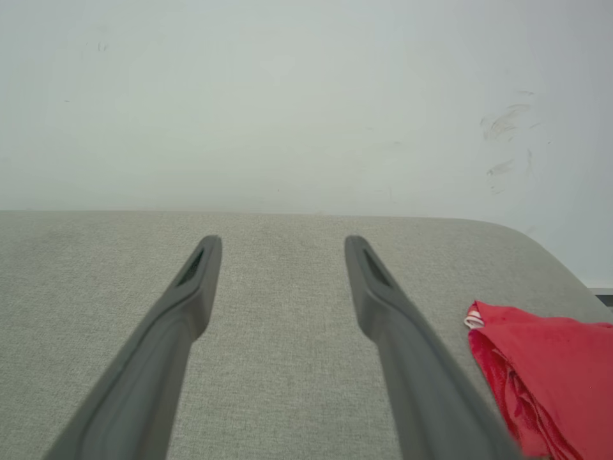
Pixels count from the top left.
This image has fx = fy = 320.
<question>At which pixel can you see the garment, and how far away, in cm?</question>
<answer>(581, 377), 24.3 centimetres</answer>
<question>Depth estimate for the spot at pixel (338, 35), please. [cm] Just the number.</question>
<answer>52.5</answer>
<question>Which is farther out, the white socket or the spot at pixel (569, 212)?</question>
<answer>No white socket visible.</answer>
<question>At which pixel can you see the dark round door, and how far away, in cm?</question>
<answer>Not found.</answer>
